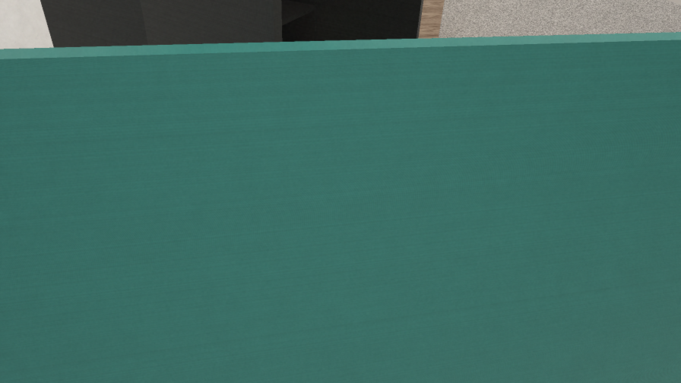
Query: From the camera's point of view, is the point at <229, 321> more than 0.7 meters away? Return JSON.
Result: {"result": false}
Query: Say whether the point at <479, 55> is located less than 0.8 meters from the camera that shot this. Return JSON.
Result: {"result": true}
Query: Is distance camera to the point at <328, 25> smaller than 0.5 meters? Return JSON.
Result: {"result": false}
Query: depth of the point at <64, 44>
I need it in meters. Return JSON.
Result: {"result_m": 0.793}
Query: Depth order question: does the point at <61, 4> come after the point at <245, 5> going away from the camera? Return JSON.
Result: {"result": true}
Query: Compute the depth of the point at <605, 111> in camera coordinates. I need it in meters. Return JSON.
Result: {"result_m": 0.468}
